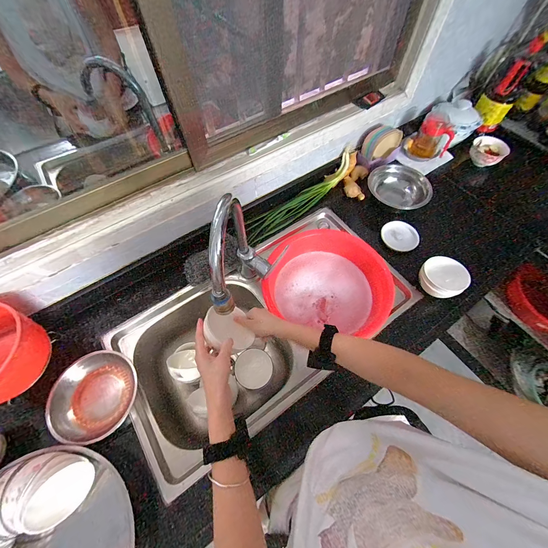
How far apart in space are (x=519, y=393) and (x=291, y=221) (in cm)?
137.4

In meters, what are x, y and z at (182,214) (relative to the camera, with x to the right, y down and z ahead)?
(-0.244, -0.158, 0.689)

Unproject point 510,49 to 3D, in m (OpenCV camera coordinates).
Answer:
(0.901, -0.854, 0.987)

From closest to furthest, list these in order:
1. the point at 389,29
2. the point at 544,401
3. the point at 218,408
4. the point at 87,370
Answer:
the point at 218,408
the point at 87,370
the point at 389,29
the point at 544,401

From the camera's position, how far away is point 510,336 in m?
1.24

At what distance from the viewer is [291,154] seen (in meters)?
0.75

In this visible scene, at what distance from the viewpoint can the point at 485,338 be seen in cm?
129.6

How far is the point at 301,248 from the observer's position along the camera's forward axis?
86.2cm

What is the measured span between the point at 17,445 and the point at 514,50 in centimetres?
192.2

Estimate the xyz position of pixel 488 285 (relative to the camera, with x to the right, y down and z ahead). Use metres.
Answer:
(0.864, 0.047, 1.043)

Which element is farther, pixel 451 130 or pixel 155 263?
pixel 451 130

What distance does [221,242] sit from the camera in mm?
405

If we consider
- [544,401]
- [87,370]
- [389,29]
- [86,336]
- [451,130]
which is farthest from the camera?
[544,401]

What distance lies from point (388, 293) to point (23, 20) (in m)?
1.39

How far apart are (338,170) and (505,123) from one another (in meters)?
0.86

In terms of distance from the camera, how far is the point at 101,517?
49.4cm

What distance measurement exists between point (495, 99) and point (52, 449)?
1638mm

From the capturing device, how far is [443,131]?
2.830 ft

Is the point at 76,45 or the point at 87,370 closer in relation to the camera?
the point at 87,370

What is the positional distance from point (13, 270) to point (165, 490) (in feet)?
1.78

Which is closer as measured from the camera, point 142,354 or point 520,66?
point 142,354

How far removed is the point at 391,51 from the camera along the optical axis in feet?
2.63

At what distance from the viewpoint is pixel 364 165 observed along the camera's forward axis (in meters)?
0.90
